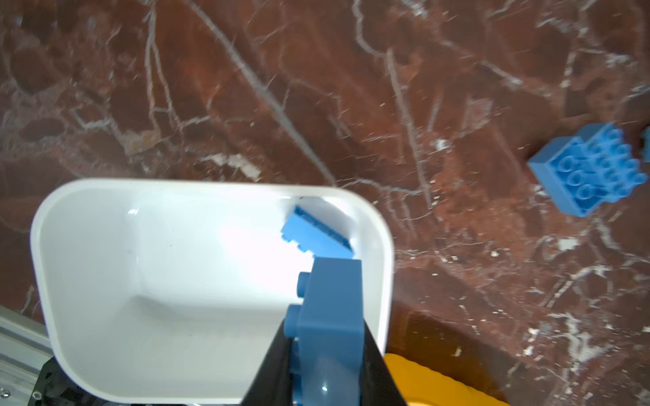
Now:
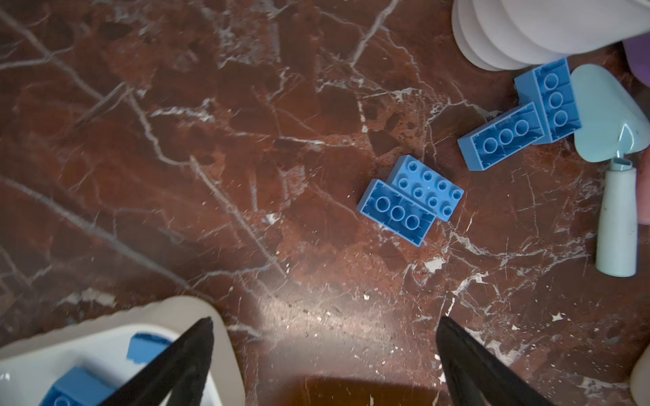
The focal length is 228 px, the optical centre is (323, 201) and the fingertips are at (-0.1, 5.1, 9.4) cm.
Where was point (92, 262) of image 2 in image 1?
[250, 127]
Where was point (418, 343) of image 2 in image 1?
[521, 313]
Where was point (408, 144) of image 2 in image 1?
[597, 115]
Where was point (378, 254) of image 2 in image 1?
[523, 216]
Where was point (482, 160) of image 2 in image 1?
out of view
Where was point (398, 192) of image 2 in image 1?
[586, 156]
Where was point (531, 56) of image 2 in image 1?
out of view
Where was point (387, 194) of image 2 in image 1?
[575, 155]
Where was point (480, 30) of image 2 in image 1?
out of view
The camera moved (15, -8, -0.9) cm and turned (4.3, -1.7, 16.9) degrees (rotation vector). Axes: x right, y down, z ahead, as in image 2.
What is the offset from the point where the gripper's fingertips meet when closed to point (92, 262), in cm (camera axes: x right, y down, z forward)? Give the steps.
Match in image 1: (250, 127)
Lens distortion: small
With the camera's turn undone = (250, 127) rotated by (-4.3, 1.7, -16.9) degrees = (243, 168)
Parallax in x = 243 - 92 = 151 px
Pixels from centre = 243 - 323 = -80 px
Depth = (focal length · move right - pixels from centre · move ahead) / parallax = (228 · 15 - (-80) · (-0.9)) / 151 = (3420 - 72) / 151 = 3348 / 151 = 22.2 cm
Right of the camera ≈ -22.6 cm
Down from the camera ≈ 5.5 cm
Offset = (right, down, depth) - fingertips = (-22.6, 5.5, 22.2) - (-0.1, 5.1, 9.4) = (-22.5, 0.4, 12.8) cm
If I closed now, would that point be between the fingertips? no
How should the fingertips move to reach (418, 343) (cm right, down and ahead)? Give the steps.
Match in image 1: (521, 313)
Lens distortion: small
With the camera's turn undone = (521, 313) rotated by (-4.3, 1.7, -16.9) degrees = (568, 270)
Parallax in x = 568 - 418 = 150 px
Pixels from centre = 568 - 323 = 245 px
Depth = (focal length · move right - pixels from centre · move ahead) / parallax = (228 · 15 - 245 · (-0.9)) / 150 = (3420 - (-220.5)) / 150 = 3640.5 / 150 = 24.3 cm
Right of the camera ≈ 10.1 cm
Down from the camera ≈ 14.2 cm
Offset = (right, down, depth) - fingertips = (10.1, 14.2, 24.3) - (-0.1, 5.1, 9.4) = (10.2, 9.1, 14.9) cm
If I closed now, would that point be between the fingertips? no
